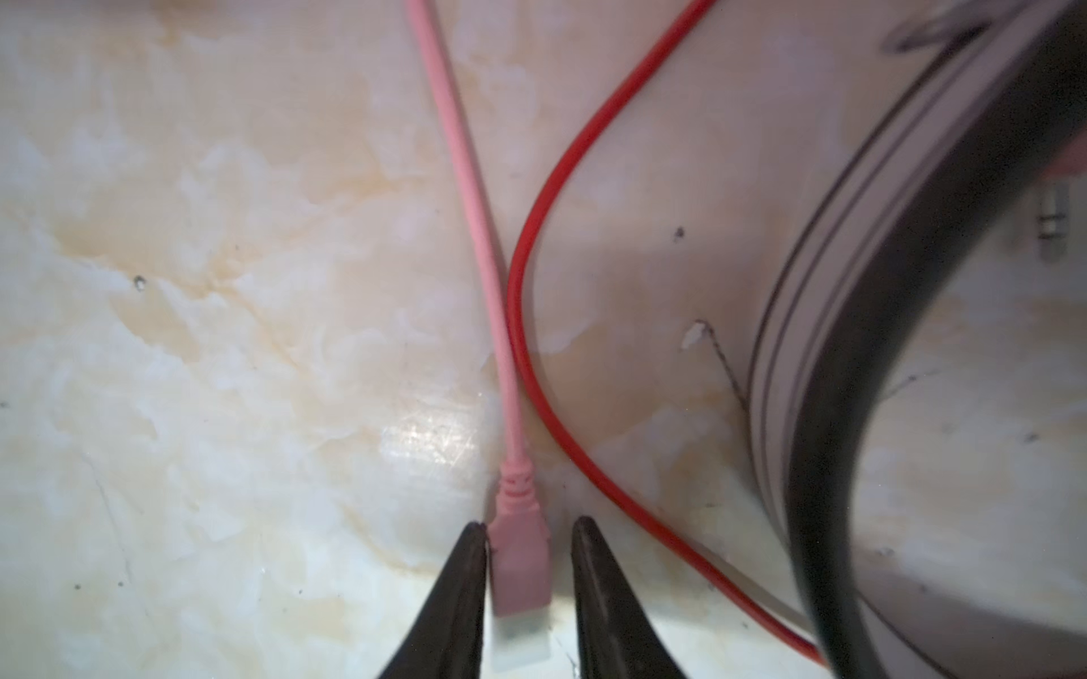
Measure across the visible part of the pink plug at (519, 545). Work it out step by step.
True size ≈ 3.6 cm
Opposite edges: (514, 459), (523, 612)
Apparent size = sqrt((523 - 514)^2 + (612 - 459)^2) = 153 px
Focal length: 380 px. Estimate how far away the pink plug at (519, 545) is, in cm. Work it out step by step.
Depth = focal length * true size / apparent size = 380 * 3.6 / 153 = 8.9 cm
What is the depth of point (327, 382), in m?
0.100
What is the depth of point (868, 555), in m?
0.088
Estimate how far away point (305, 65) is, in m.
0.088
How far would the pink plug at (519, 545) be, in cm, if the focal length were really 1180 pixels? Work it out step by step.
Depth = focal length * true size / apparent size = 1180 * 3.6 / 153 = 27.8 cm
